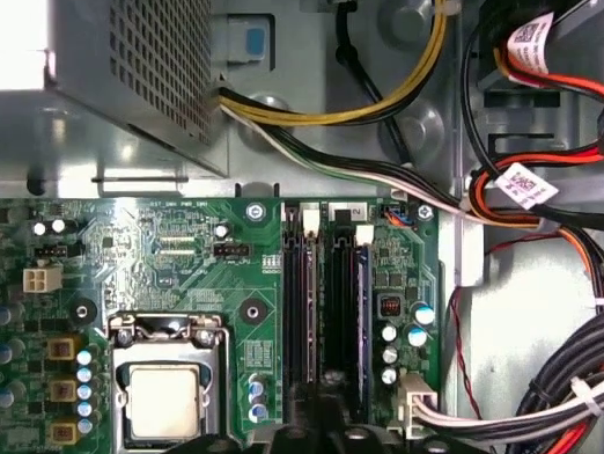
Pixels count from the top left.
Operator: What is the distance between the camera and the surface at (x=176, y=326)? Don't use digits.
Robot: Eight inches.
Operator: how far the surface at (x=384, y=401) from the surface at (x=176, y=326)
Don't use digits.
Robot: Four inches.
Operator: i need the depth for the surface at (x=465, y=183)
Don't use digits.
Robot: Eight inches.
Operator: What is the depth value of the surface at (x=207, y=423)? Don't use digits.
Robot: Eight inches.
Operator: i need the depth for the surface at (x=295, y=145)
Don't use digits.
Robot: Seven inches.
